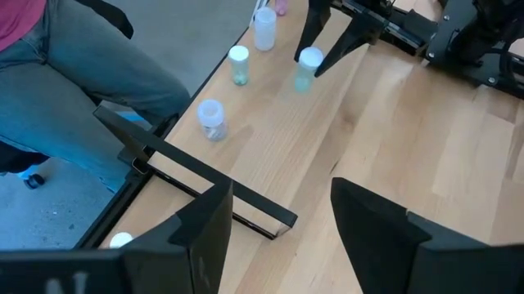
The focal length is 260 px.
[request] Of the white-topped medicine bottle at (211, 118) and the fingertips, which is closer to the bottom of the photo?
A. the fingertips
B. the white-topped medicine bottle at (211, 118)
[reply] A. the fingertips
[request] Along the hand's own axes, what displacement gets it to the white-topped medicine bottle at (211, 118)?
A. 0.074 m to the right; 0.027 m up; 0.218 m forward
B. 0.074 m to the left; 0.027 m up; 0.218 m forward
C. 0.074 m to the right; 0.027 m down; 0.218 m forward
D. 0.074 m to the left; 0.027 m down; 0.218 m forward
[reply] D. 0.074 m to the left; 0.027 m down; 0.218 m forward
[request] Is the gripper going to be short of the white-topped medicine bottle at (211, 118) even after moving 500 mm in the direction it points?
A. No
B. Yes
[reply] A. No
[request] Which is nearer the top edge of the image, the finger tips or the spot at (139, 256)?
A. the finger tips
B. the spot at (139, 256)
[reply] A. the finger tips
